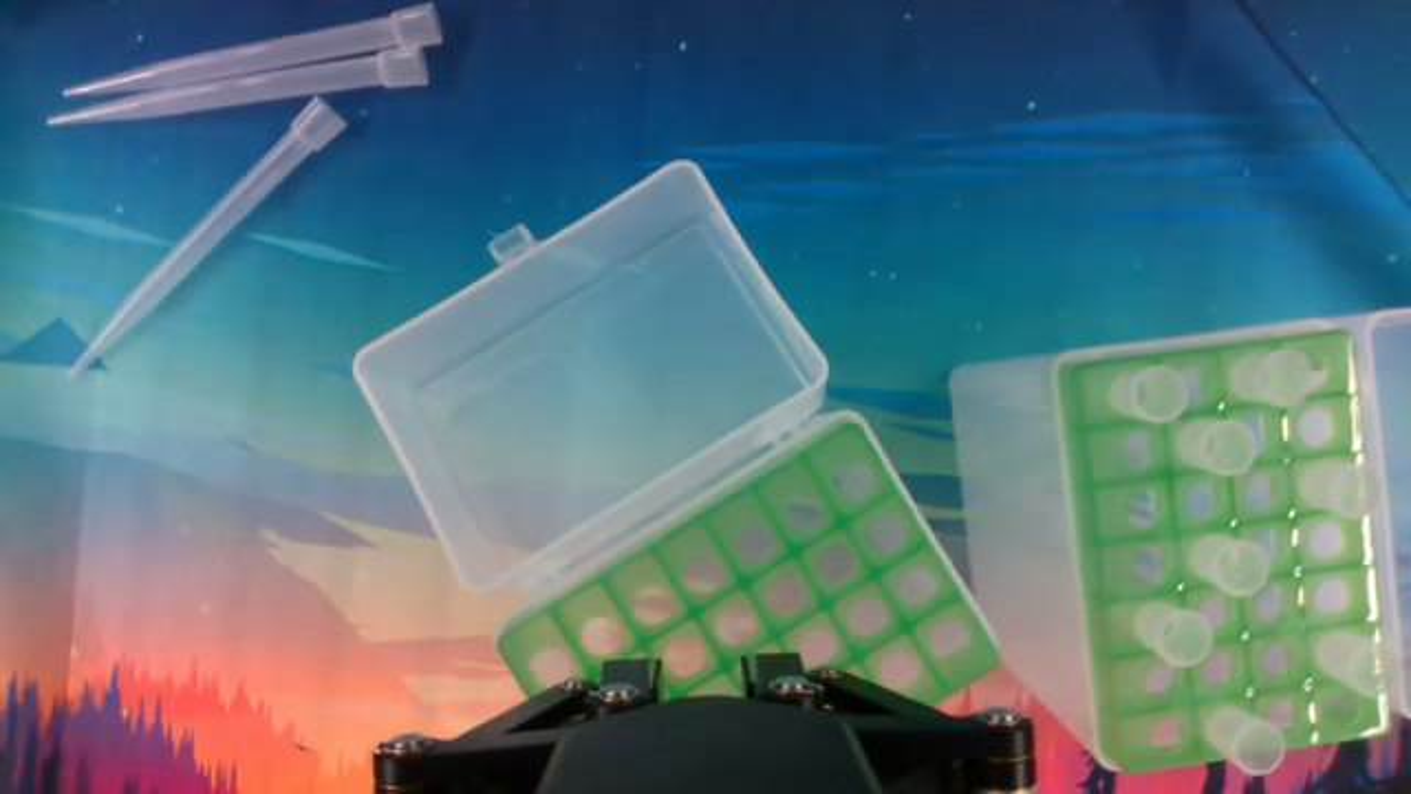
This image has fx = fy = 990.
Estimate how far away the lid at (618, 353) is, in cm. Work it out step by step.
Actual size ≈ 16.7 cm
Opposite edges: (416, 484), (757, 264)
Apparent size = √((757 − 416)² + (484 − 264)²) = 406 px
Depth = focal length × actual size / apparent size = 990 × 16.7 / 406 = 40.7 cm
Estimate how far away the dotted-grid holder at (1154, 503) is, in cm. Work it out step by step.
Actual size ≈ 10.6 cm
Opposite edges: (1204, 349), (1246, 708)
Apparent size = √((1246 − 1204)² + (708 − 349)²) = 361 px
Depth = focal length × actual size / apparent size = 990 × 10.6 / 361 = 29.1 cm
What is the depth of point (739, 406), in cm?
41.8
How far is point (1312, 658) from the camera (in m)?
0.292
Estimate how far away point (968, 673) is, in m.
0.289
